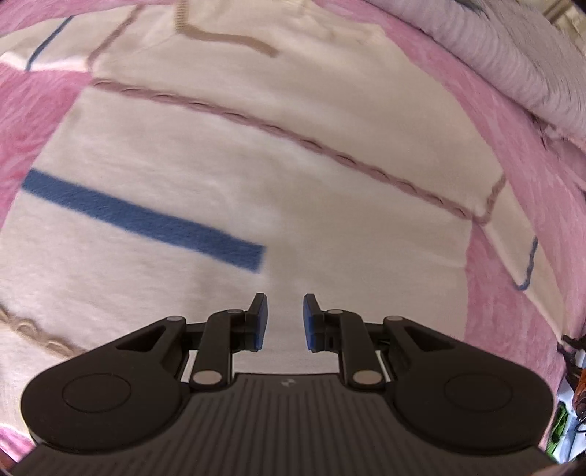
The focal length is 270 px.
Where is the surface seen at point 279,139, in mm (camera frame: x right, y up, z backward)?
(-7, 89, -247)

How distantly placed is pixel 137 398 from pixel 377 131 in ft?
1.038

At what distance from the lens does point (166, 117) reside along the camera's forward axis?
0.731 ft

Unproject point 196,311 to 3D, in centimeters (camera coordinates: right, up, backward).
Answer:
(-6.7, -5.7, -18.7)

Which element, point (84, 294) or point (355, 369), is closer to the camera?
point (355, 369)

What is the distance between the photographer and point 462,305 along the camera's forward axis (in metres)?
0.267

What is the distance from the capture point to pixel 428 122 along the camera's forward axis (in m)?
0.325

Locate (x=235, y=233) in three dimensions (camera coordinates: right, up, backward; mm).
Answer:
(-41, 0, -211)

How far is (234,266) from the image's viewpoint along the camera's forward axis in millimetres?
204

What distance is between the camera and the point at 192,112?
0.231 metres

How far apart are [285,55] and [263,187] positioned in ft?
0.619

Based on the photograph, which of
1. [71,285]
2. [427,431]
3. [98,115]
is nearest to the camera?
[427,431]

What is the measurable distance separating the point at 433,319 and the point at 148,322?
26.2 centimetres

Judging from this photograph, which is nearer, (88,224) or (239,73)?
(88,224)

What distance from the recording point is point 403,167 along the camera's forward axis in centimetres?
28.2

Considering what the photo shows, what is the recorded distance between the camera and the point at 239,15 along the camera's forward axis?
0.929ft

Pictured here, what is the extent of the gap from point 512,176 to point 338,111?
1.261ft

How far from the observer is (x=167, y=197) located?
20.4cm

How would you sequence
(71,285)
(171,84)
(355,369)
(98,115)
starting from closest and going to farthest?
1. (355,369)
2. (71,285)
3. (98,115)
4. (171,84)

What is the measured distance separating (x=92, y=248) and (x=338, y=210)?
214 mm

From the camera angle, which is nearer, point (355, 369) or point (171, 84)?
point (355, 369)

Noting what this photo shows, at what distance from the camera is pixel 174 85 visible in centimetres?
23.4

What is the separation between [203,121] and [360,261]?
19.3 centimetres
